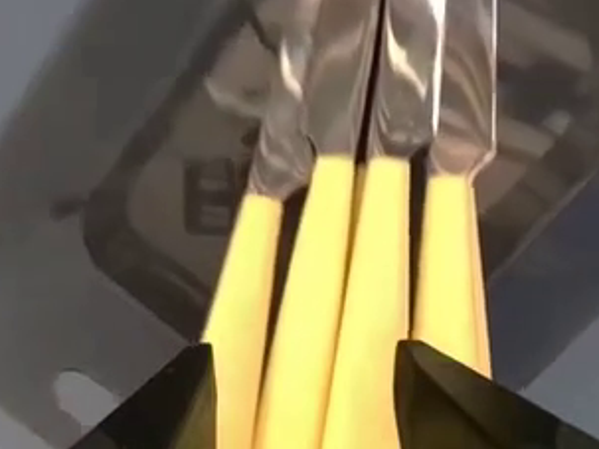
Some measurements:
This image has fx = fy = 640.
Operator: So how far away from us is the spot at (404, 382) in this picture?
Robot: About 0.101 m.
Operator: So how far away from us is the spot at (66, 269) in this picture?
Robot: About 0.219 m.
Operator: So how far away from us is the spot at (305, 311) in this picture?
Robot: About 0.146 m.
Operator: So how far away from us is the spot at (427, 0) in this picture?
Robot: About 0.169 m.
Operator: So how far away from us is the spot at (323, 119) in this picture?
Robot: About 0.162 m.
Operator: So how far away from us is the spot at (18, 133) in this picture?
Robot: About 0.212 m.
